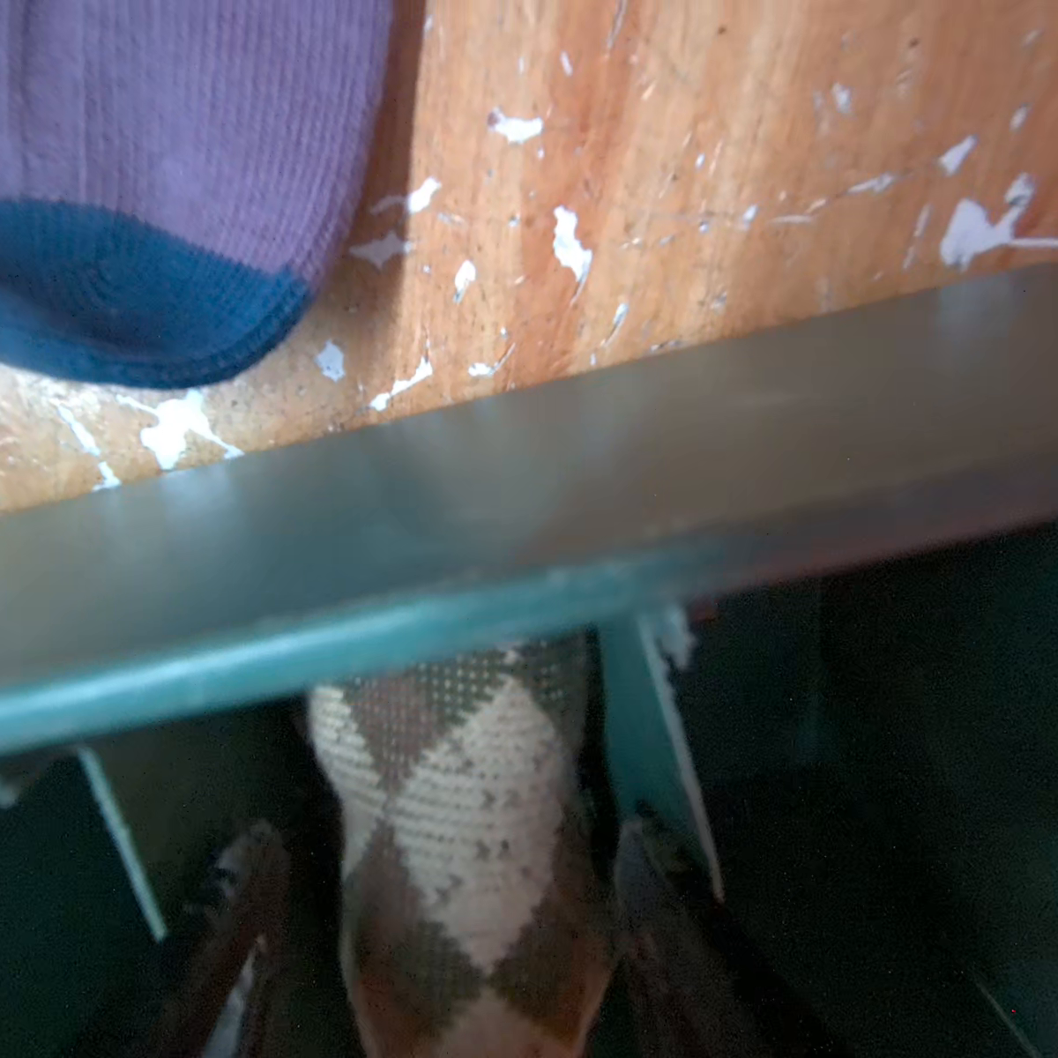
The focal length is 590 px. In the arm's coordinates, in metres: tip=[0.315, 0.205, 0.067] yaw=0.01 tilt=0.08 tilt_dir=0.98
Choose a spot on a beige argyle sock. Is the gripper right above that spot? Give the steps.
Beige argyle sock: at (452, 786)
Where the gripper would land: (448, 851)
Error right in the picture ≈ 0.001 m
Error up in the picture ≈ 0.019 m
Picture right, in the arm's axes = (cos(yaw), sin(yaw)) = (cos(0.01), sin(0.01)) = (1.000, 0.010)
Picture up, in the arm's axes = (-sin(yaw), cos(yaw)) = (-0.010, 1.000)
Move = error right × picture right + error up × picture up = 0.001 × (1.000, 0.010) + 0.019 × (-0.010, 1.000) = (0.001, 0.019) m
Target = tip + move = (0.315, 0.205) + (0.001, 0.019) = (0.316, 0.224) m
Length of the move = √(0.001² + 0.019²) = 0.019 m
Lined up (within 0.02 m)? 0.019 < 0.02, so yes
